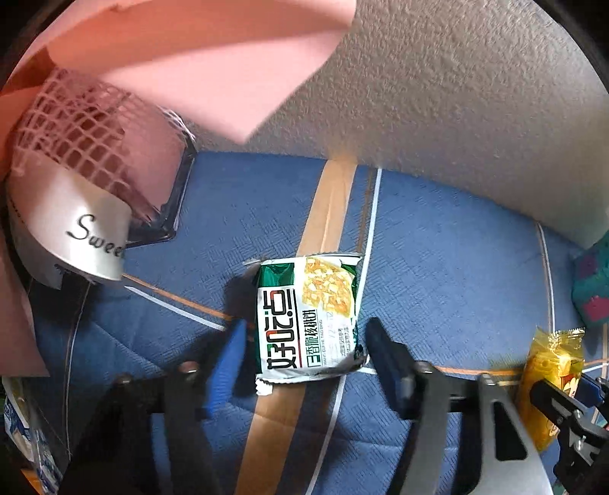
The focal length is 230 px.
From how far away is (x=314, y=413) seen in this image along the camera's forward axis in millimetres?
101

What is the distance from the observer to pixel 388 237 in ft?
0.45

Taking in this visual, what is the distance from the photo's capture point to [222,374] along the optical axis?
0.08m

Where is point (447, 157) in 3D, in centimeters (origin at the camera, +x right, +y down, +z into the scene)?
(10.3, -7.5, 13.3)

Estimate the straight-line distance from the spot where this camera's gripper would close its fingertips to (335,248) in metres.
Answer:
0.05

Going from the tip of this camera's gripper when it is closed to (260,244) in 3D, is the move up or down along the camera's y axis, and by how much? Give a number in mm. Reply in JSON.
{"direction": "up", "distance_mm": 45}

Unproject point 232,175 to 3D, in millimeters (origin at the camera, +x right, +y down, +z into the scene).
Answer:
(-54, -66, 165)

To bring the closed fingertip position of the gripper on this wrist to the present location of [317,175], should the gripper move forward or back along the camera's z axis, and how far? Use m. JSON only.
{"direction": "forward", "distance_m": 0.029}

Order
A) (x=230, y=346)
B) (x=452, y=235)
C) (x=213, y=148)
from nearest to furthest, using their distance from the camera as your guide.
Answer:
(x=230, y=346)
(x=452, y=235)
(x=213, y=148)

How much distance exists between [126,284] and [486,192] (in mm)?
289

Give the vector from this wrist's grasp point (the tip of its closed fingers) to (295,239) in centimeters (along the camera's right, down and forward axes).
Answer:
(-0.5, -4.8, 1.0)

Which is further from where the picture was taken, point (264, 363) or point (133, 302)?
point (133, 302)

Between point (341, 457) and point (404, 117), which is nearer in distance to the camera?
point (341, 457)

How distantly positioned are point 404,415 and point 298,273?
0.07 m

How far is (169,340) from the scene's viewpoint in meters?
0.12

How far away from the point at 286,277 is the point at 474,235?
13.6cm

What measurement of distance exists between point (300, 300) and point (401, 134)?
0.411 ft

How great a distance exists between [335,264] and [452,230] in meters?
0.10

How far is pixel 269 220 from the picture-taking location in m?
0.15

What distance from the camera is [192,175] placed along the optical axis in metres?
0.17

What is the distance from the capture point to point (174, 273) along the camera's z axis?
0.445ft

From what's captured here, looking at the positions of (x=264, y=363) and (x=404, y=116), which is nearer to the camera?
(x=264, y=363)

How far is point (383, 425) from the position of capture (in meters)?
0.10

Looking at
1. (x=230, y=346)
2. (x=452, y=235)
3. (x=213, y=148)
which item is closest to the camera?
(x=230, y=346)

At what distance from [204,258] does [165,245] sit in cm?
3.6

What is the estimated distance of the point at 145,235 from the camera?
0.483ft

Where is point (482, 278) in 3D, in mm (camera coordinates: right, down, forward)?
(120, 11, 123)
